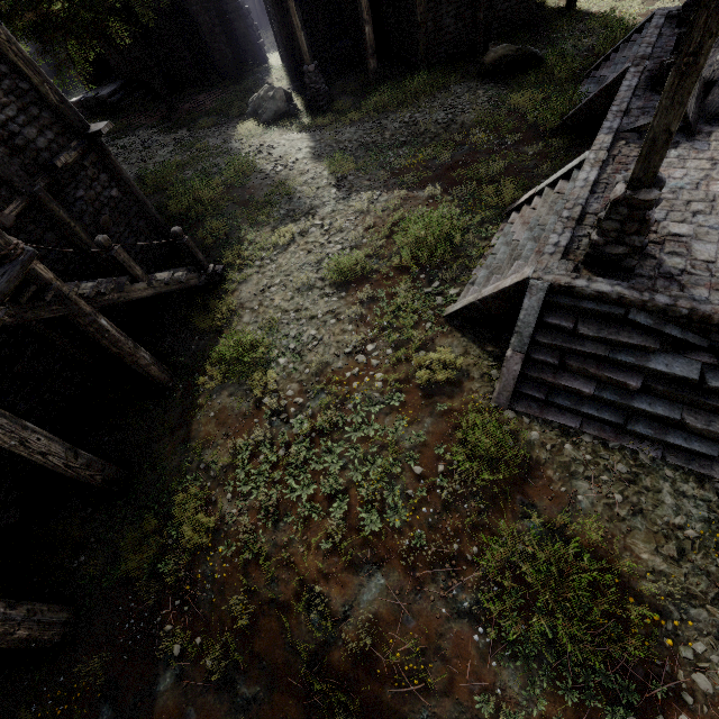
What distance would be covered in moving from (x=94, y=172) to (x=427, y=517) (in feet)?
37.4

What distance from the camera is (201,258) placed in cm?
992

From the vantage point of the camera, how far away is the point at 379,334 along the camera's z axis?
8.10 m

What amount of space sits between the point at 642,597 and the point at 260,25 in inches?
1776

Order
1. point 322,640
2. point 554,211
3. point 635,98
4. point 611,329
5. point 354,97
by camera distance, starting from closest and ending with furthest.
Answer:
point 322,640
point 611,329
point 554,211
point 635,98
point 354,97

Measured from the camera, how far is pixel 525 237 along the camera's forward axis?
24.5ft

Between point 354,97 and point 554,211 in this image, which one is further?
point 354,97

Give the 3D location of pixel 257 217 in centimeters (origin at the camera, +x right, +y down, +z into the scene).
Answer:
(-343, -479, 1212)

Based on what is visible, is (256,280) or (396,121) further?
(396,121)

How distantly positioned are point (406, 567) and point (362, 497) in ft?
4.12

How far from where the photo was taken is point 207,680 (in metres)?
5.44

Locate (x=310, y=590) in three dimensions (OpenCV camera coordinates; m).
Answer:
(-0.75, 3.54, 5.52)

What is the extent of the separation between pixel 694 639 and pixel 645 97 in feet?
34.9

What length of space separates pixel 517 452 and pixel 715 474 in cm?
261

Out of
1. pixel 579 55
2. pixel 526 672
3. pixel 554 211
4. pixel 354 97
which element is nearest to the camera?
pixel 526 672

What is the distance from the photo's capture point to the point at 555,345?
5.94 m

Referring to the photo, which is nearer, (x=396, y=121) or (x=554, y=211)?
(x=554, y=211)

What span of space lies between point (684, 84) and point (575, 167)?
401 cm

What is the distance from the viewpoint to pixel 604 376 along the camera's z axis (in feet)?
18.6

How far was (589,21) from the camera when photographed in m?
15.1

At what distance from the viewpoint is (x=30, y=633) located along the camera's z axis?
5.50 meters

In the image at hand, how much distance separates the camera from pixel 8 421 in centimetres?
545

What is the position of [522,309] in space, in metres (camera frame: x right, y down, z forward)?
(2.74, -0.84, 6.04)
